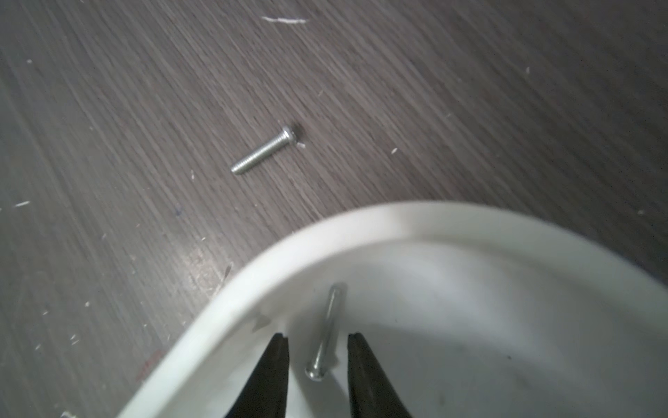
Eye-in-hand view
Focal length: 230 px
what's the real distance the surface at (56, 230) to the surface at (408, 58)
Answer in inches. Around 7.6 in
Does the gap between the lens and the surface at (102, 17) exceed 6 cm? Yes
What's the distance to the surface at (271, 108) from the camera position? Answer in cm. Around 11.2 cm
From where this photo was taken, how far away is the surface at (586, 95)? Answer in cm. Around 9.6 cm
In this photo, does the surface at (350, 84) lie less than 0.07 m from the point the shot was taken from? No
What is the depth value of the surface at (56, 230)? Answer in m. Around 0.121 m
